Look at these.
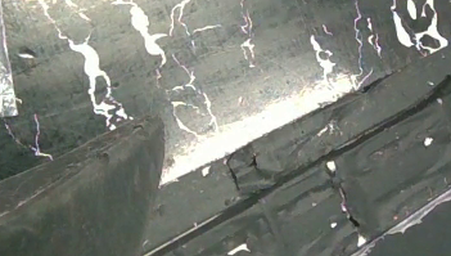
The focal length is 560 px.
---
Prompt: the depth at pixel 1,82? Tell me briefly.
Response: Pixel 1,82 sits about 299 mm away.

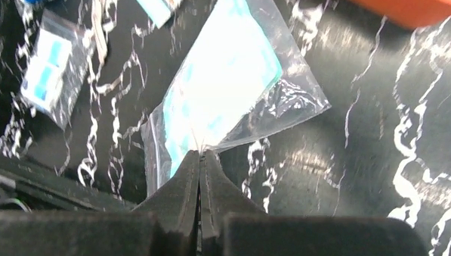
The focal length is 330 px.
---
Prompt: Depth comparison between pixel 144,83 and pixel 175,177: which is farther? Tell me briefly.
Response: That's pixel 144,83.

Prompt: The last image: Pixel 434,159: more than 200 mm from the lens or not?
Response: Yes.

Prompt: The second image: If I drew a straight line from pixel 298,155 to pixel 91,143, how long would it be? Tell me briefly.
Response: They're about 254 mm apart.

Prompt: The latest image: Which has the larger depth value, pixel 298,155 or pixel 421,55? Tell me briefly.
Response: Pixel 298,155 is further.

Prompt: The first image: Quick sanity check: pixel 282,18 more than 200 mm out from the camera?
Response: Yes.

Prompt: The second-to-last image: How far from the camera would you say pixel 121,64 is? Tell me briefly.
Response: It's about 316 mm away.

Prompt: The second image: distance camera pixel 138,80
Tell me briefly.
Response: It's roughly 371 mm from the lens.

